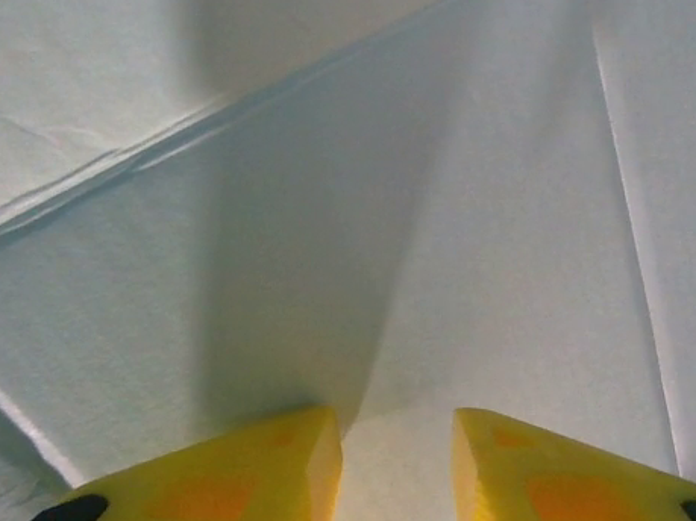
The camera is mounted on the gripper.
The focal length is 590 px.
Operator: What is the distance between the camera and the spot at 555,47? A rough figure will do.
Robot: 89mm
Operator: Calculate the distance from the spot at 370,28 to the spot at 129,400. A rough figure will do.
Robot: 58mm
Operator: Between the spot at 214,258 and the spot at 358,153, how far is it? A rough figure will do.
Robot: 24mm
Operator: distance camera the spot at 370,28
A rough figure will do.
Robot: 76mm
Operator: Checking: how far is the spot at 231,324 from my camera right now? A rough figure will do.
Robot: 82mm
